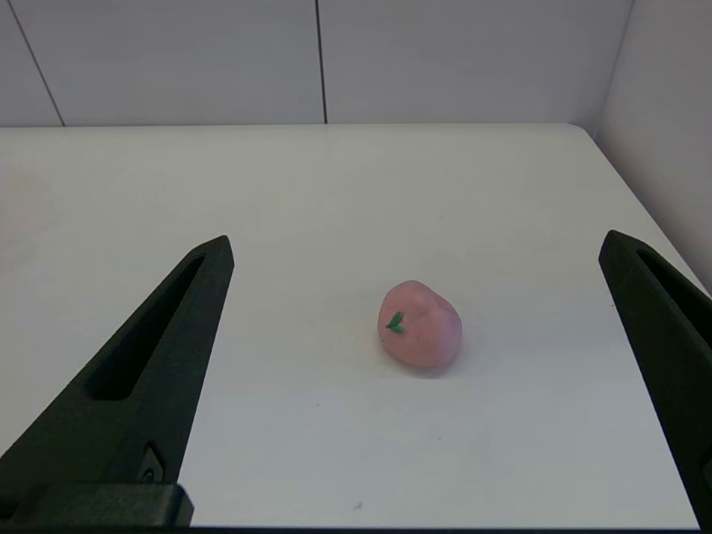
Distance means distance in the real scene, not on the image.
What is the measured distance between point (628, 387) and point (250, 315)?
29.4cm

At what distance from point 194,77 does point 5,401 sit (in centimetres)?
50.4

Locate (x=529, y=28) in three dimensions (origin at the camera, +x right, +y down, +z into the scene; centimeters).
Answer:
(22.2, -30.5, 60.8)

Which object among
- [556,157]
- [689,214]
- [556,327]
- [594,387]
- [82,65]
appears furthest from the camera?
[82,65]

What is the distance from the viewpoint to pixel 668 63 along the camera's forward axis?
0.499 metres

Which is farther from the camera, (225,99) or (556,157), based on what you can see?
(225,99)

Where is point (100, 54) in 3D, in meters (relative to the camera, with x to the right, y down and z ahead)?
(-0.359, -0.299, 0.687)

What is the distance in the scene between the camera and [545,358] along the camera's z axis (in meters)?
0.356

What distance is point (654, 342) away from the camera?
0.096 meters

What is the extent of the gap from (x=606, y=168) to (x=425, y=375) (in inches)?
15.62

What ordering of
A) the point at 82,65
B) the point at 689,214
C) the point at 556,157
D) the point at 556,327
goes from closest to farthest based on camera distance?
the point at 556,327
the point at 689,214
the point at 556,157
the point at 82,65

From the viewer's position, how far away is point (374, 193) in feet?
1.829

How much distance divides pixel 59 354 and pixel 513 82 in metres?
0.615

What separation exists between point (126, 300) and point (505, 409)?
330mm

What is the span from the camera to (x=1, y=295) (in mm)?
446

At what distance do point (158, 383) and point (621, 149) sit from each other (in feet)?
2.213

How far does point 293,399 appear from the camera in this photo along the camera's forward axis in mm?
341

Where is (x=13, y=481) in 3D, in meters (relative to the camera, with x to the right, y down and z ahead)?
(-0.045, 0.028, 0.065)

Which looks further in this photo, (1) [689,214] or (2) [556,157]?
(2) [556,157]

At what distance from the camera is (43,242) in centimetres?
51.3

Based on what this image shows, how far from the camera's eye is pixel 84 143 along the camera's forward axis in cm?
71.5

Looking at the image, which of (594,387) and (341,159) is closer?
(594,387)

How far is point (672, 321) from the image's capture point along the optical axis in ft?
0.293
